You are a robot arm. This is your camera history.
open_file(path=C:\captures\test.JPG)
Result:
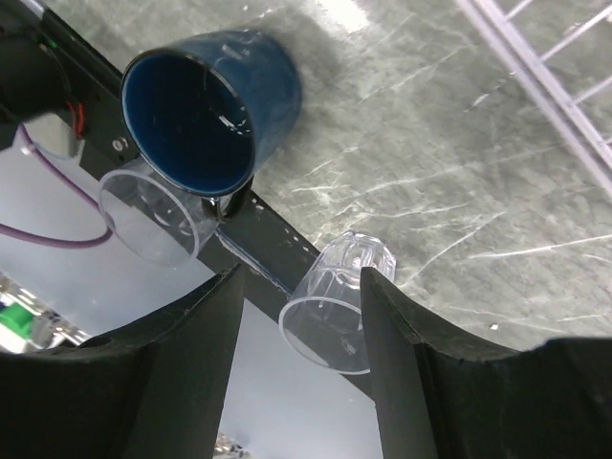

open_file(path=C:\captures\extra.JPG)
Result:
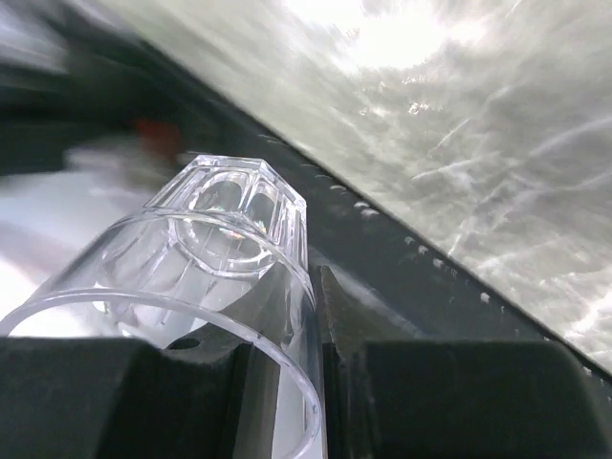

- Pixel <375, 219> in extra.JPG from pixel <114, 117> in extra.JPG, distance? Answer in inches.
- 8.0 inches
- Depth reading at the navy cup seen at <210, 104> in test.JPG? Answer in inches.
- 11.2 inches
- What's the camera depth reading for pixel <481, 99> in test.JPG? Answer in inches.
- 9.2 inches
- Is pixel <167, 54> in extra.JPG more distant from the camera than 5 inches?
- yes
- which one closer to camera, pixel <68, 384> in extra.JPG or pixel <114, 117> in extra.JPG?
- pixel <68, 384> in extra.JPG
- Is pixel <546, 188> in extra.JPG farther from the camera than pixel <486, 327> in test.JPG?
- no
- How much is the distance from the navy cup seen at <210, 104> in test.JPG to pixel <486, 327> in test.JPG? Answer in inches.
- 12.0 inches
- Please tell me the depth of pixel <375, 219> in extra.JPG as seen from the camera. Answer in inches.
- 10.4 inches
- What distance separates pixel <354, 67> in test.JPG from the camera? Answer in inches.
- 9.7 inches
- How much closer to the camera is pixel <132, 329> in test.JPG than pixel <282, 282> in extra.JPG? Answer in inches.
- 1.7 inches
